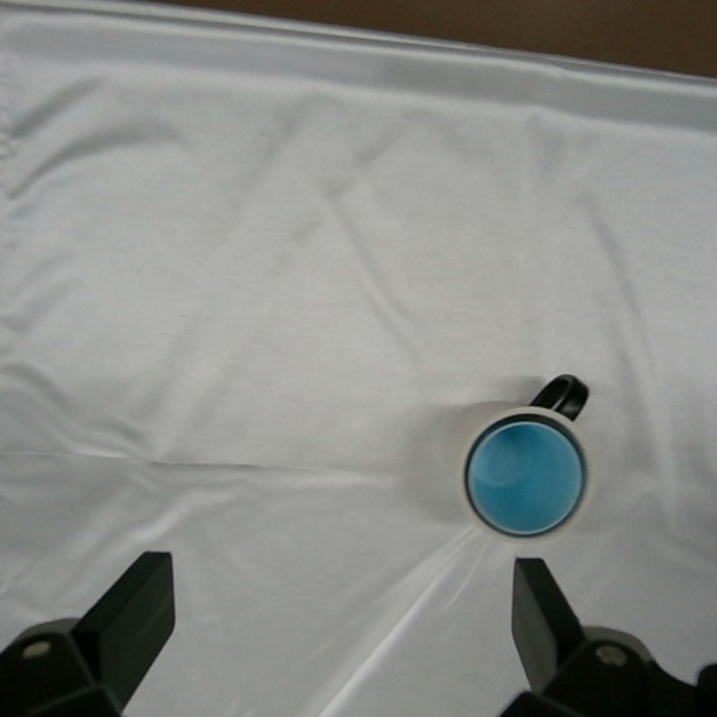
What's the camera depth reading for the cloth in cm? Number only. 46.8
What's the camera depth reading for the cup in cm? Number only. 45.3
Could you tell me the width of the cup in cm? Number only. 8.7
